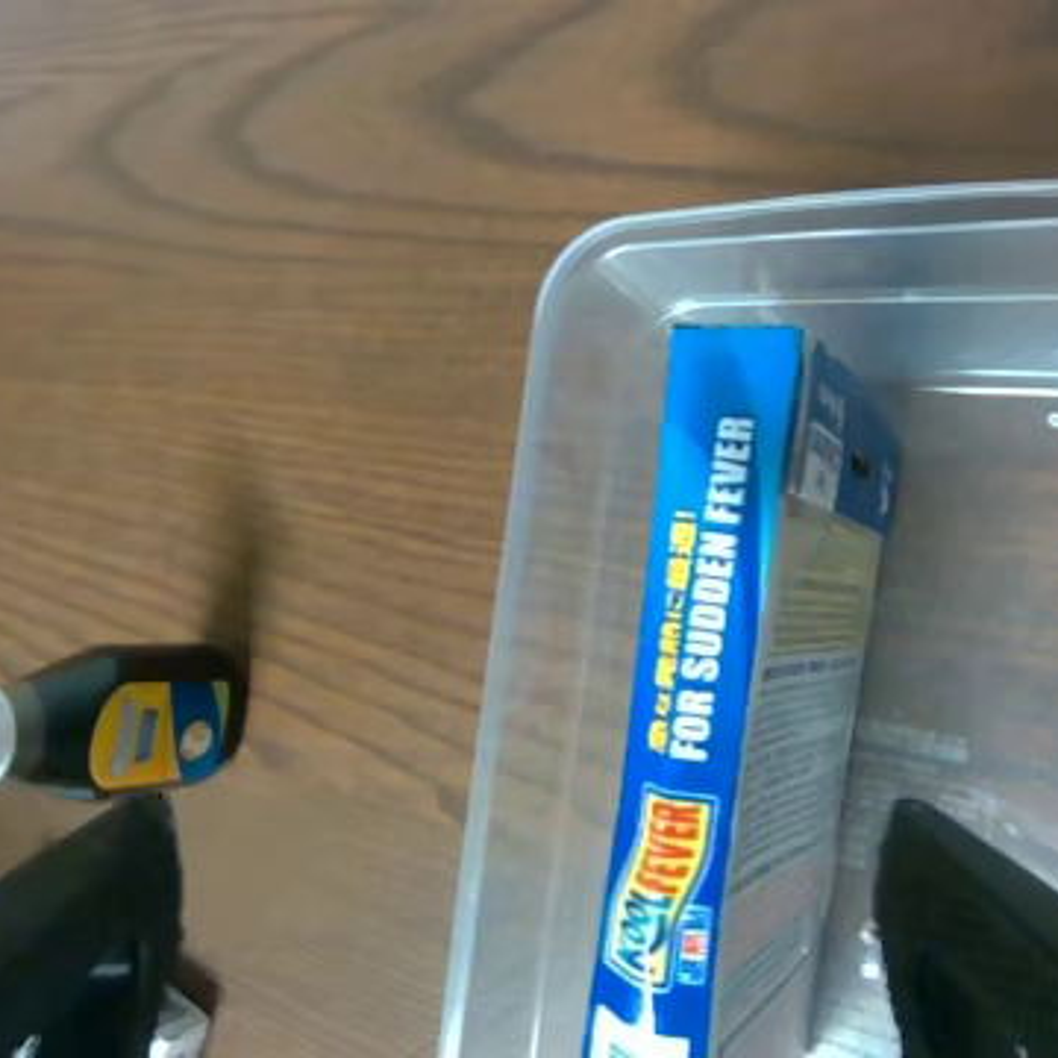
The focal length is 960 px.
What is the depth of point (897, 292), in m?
0.191
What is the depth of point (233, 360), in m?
0.379
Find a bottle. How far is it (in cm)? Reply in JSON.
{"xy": [119, 721], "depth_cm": 30.7}
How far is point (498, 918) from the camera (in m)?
0.196
